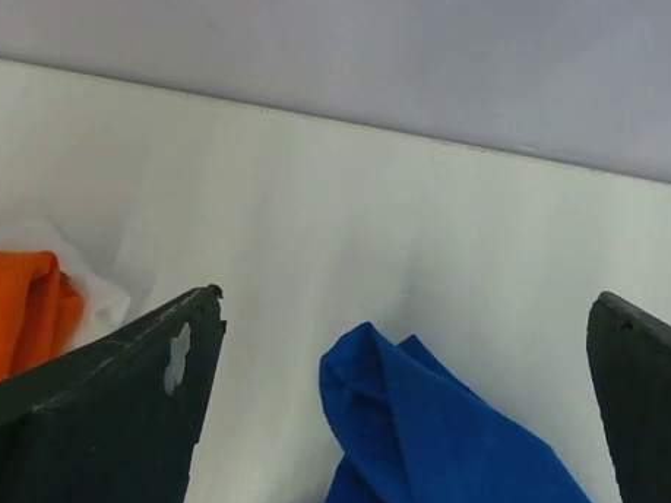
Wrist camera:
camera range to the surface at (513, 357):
24 centimetres
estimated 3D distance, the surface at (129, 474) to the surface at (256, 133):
19 centimetres
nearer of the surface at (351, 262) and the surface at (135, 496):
The surface at (135, 496)
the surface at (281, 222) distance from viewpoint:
26 centimetres
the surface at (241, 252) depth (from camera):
26 centimetres
